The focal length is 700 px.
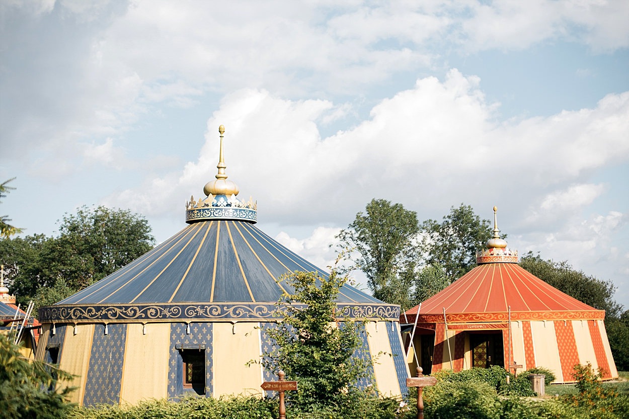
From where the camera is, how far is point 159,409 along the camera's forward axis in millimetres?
11758

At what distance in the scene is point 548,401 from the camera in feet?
37.4

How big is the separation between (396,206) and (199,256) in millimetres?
24957

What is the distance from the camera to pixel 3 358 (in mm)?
8531

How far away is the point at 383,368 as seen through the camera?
51.3 feet

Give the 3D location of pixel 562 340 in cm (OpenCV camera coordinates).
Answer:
(828, 437, 2333)

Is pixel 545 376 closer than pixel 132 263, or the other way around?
pixel 132 263

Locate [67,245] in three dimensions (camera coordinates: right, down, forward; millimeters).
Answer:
(-15501, 2271, 43750)

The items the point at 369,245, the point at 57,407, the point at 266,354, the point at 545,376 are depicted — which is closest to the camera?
the point at 57,407

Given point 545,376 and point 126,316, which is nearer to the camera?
point 126,316

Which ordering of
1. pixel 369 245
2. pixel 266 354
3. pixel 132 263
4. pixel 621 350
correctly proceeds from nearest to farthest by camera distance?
pixel 266 354 < pixel 132 263 < pixel 621 350 < pixel 369 245

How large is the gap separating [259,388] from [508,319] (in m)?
12.0

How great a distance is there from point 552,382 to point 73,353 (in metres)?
15.2

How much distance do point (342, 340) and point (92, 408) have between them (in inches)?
216

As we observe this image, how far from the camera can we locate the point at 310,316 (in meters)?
10.9

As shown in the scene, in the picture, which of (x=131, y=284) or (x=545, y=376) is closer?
(x=131, y=284)

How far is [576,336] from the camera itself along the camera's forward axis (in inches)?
933

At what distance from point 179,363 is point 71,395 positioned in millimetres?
2172

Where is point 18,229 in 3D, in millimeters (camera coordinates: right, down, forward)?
(-3884, 264, 9172)

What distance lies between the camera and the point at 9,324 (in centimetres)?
2403

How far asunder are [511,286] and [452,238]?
71.3ft

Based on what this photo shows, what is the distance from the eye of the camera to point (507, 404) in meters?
11.1

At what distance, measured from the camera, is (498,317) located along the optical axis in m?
23.3
